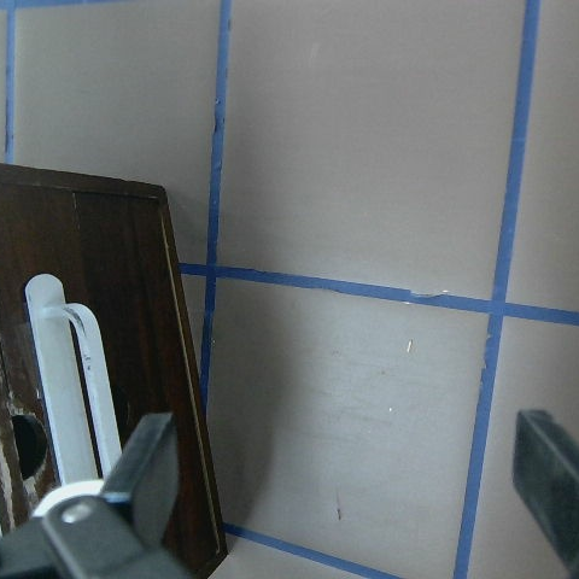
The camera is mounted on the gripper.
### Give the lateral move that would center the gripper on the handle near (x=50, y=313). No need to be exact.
The off-center distance of the handle from the gripper centerline is 0.17 m left.

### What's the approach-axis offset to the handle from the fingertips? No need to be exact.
Projected onto the approach axis, the distance from the fingertips to the handle comes to 0.18 m.

